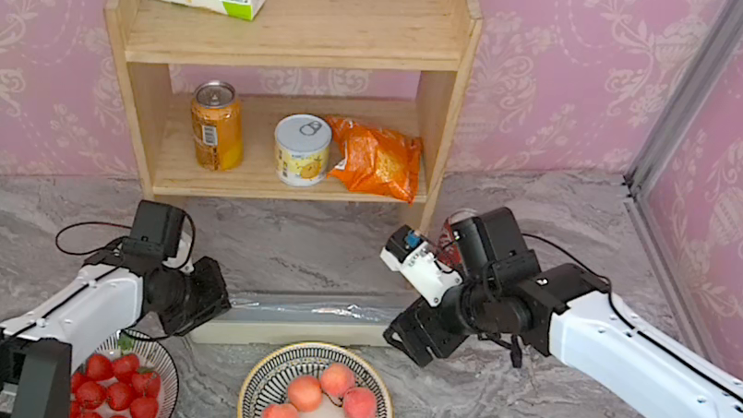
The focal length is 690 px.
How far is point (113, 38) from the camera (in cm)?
74.5
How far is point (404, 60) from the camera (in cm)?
75.7
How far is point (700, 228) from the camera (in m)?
1.092
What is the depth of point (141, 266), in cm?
72.5
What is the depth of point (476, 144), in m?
1.200
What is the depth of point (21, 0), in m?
0.995
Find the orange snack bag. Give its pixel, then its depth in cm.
(389, 163), 88.6 cm
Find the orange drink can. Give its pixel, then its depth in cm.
(216, 108), 86.6 cm
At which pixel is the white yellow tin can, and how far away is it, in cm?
(301, 140), 90.3 cm
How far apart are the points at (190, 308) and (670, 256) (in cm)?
85.0
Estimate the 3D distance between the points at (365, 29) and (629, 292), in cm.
63.1
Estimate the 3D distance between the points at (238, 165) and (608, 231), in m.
0.656
